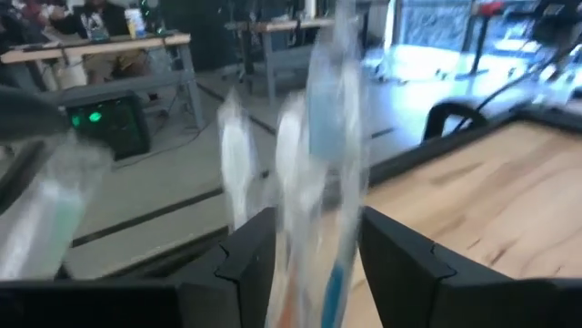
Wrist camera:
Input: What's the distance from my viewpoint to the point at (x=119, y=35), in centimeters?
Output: 249.1 cm.
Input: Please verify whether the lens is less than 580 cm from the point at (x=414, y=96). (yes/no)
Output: Yes.
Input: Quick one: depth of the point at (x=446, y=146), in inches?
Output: 17.3 in.
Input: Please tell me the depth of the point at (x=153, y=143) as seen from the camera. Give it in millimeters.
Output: 2694 mm.
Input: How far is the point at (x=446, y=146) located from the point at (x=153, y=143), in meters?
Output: 2.722 m.
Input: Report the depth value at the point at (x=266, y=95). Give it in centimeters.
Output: 360.0 cm.
